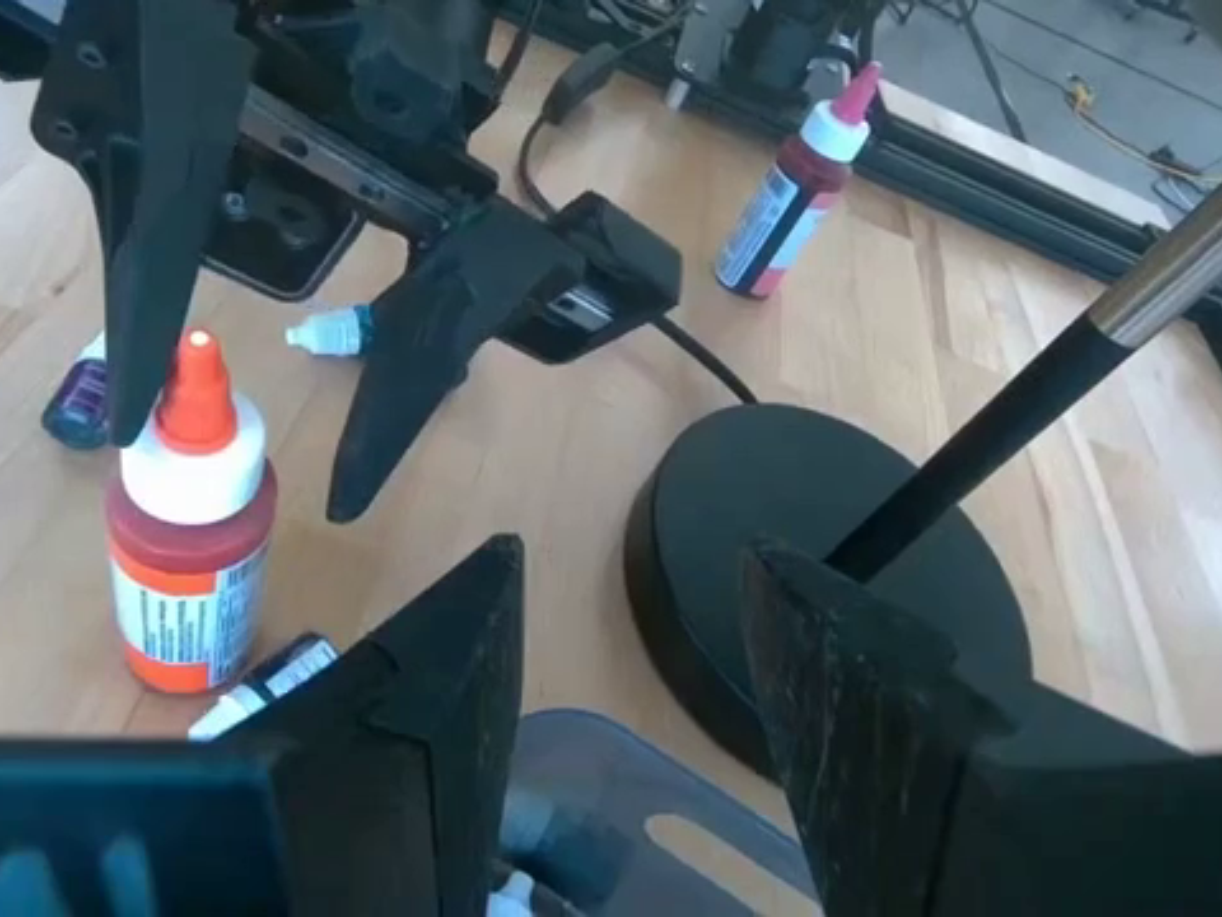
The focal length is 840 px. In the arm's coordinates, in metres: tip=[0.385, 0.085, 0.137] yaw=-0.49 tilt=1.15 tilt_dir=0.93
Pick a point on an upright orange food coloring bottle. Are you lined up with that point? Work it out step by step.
Upright orange food coloring bottle: pixel (187, 551)
Where the gripper would land if lowered straight down: (414, 906)
Gap right in the image ≈ -0.067 m
Gap up in the image ≈ 0.040 m
Image right, in the arm's axes = (cos(yaw), sin(yaw)) = (cos(-0.49), sin(-0.49)) = (0.882, -0.471)
Image up, in the arm's axes = (-sin(yaw), cos(yaw)) = (0.471, 0.882)
Move = gap right * image right + gap up * image up = -0.067 * (0.882, -0.471) + 0.040 * (0.471, 0.882) = (-0.040, 0.067) m
Target = tip + move = (0.385, 0.085) + (-0.040, 0.067) = (0.345, 0.152) m
Length of the move = sqrt((-0.040)^2 + 0.067^2) = 0.078 m
Lined up (within 0.02 m)? 0.078 >= 0.02, so no
